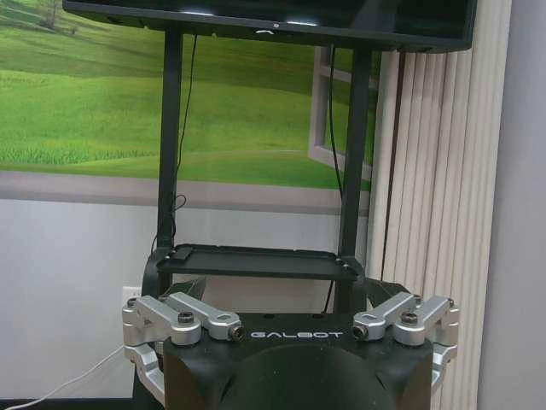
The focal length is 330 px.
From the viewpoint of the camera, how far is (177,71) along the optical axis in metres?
0.89

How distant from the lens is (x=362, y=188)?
3.543 feet

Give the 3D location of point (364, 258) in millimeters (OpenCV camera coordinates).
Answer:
(306, 161, 1065)

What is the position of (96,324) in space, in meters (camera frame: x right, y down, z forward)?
(-0.542, 0.366, 1.045)

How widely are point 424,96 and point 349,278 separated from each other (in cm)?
55.8

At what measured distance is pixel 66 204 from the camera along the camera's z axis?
1.00m

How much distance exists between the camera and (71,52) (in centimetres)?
96.1

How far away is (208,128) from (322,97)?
0.37 metres

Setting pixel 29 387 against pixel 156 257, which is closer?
pixel 156 257

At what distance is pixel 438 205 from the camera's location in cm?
96.6

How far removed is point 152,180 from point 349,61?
0.72 meters

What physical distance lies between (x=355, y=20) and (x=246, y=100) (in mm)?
380

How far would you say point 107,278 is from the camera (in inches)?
40.72

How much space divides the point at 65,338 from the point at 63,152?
0.58 m

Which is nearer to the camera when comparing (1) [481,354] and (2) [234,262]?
(2) [234,262]

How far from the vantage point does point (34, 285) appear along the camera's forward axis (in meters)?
1.01

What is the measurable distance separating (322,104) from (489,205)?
0.58m

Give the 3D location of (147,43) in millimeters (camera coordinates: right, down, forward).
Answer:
(-360, -486, 981)

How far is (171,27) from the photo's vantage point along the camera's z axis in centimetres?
80.8

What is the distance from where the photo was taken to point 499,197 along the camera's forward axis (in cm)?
99.6
